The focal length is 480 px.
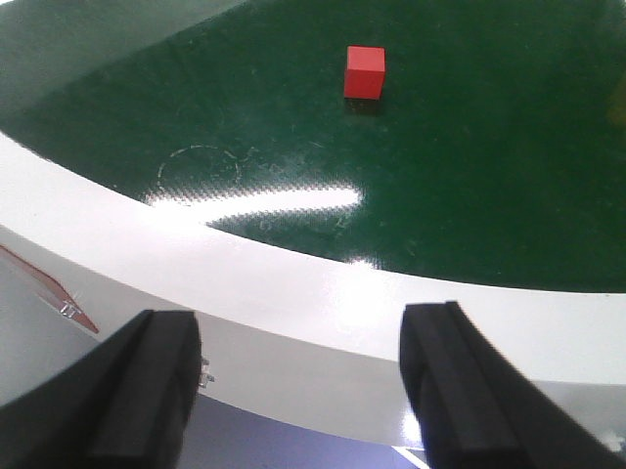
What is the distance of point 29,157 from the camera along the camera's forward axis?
1.179ft

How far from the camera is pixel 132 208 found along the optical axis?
33.6 centimetres

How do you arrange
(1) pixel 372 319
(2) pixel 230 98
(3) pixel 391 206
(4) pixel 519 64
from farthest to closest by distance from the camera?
(4) pixel 519 64, (2) pixel 230 98, (3) pixel 391 206, (1) pixel 372 319

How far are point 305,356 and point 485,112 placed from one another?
0.983 ft

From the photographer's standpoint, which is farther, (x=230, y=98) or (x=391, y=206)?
(x=230, y=98)

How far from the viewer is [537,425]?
2.86 inches

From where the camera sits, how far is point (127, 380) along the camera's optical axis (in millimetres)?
88

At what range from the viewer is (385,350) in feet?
0.929

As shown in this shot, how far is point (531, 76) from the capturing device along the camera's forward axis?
0.496 m

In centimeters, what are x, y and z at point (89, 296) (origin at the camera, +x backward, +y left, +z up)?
(-35.6, 15.6, -6.2)

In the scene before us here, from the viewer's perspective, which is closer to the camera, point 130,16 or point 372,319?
point 372,319

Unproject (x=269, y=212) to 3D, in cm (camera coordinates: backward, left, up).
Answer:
(-38.6, 2.6, 0.0)

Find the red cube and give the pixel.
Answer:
(364, 73)

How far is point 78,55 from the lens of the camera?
495 mm

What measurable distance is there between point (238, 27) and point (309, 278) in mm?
340

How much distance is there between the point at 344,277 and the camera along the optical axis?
0.311 meters

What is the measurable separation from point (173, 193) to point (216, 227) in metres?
0.050

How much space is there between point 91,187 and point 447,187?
279mm
